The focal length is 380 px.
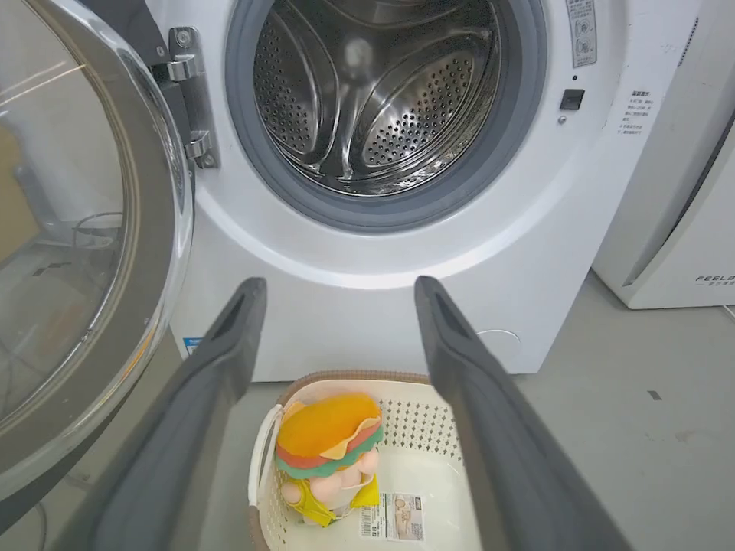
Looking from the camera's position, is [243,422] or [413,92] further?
[413,92]

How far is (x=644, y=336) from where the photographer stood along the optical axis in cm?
80.0

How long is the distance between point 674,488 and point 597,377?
0.668 ft

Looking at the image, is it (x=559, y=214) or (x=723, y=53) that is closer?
(x=559, y=214)

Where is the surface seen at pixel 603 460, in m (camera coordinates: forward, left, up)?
(0.582, -0.360, -0.283)

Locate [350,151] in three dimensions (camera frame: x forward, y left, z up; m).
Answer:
(0.798, 0.040, 0.266)

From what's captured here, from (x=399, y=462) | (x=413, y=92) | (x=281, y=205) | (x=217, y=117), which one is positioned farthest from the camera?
(x=413, y=92)

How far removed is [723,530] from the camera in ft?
1.650

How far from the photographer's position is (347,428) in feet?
1.444

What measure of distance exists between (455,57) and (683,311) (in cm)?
76.0

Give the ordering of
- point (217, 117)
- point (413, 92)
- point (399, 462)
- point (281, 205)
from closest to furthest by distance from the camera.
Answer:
point (217, 117) → point (281, 205) → point (399, 462) → point (413, 92)

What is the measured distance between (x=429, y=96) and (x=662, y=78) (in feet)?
1.309

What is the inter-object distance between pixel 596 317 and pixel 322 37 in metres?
0.804

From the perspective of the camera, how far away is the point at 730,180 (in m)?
0.644

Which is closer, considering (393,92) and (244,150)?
(244,150)

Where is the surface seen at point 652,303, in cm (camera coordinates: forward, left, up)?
(84.3, -62.9, -6.2)

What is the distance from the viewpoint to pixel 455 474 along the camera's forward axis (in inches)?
21.16

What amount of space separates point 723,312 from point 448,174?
833 mm

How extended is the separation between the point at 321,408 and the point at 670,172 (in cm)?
77.4

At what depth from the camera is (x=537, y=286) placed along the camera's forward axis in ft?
1.795

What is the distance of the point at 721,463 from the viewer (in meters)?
0.582

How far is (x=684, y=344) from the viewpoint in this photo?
784 mm

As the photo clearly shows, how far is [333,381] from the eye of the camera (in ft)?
1.634
